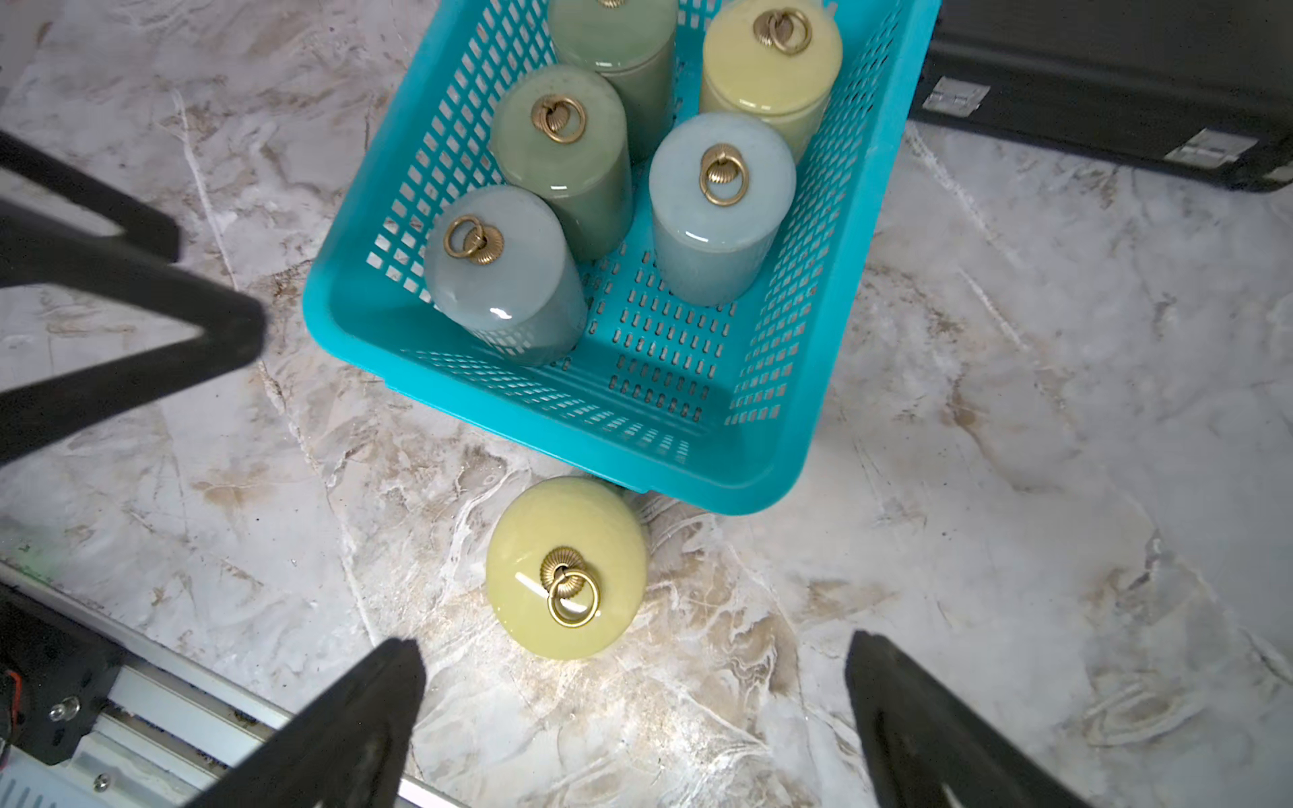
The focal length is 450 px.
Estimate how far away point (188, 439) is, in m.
0.34
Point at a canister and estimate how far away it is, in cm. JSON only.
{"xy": [559, 139], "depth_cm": 24.9}
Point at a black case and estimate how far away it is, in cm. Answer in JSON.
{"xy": [1142, 82], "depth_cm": 27.6}
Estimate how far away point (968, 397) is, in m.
0.31
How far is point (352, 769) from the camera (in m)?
0.08
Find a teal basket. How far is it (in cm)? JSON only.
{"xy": [679, 405], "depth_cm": 31.5}
